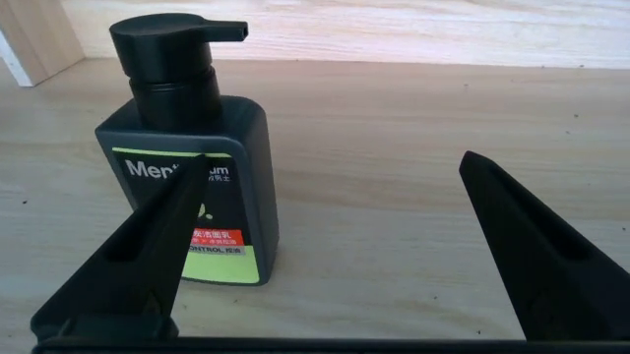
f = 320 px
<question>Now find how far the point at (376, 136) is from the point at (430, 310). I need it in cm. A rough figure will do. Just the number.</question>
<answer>17</answer>
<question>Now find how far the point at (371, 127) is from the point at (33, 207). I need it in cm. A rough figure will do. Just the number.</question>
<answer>28</answer>
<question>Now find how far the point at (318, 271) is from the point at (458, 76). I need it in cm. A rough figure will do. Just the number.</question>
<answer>34</answer>
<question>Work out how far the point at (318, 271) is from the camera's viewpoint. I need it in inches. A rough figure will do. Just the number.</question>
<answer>8</answer>
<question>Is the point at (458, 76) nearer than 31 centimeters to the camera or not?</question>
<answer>No.</answer>
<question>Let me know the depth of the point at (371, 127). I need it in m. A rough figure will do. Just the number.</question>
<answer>0.32</answer>
